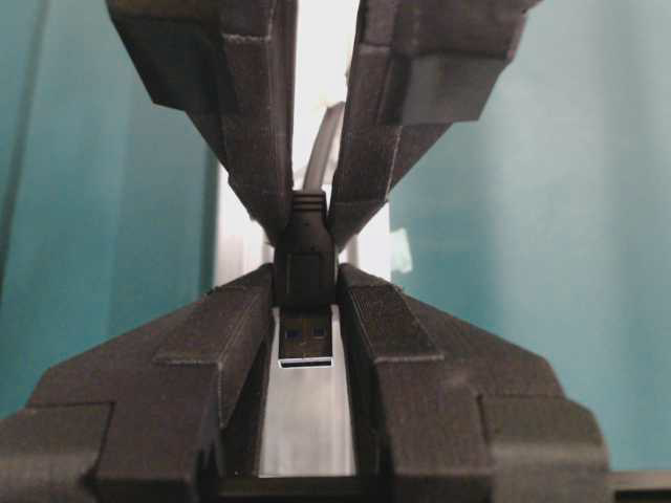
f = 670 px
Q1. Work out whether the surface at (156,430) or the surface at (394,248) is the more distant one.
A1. From the camera's viewpoint, the farther of the surface at (156,430) and the surface at (394,248) is the surface at (394,248).

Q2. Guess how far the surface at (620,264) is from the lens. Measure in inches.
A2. The depth of the surface at (620,264) is 9.9 in.

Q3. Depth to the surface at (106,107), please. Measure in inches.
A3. From the viewpoint of this photo, the surface at (106,107) is 10.7 in away.

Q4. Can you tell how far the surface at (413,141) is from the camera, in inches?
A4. From where the picture was taken, the surface at (413,141) is about 4.6 in away.

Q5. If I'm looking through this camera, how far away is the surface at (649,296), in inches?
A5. As far as I can tell, the surface at (649,296) is 9.7 in from the camera.

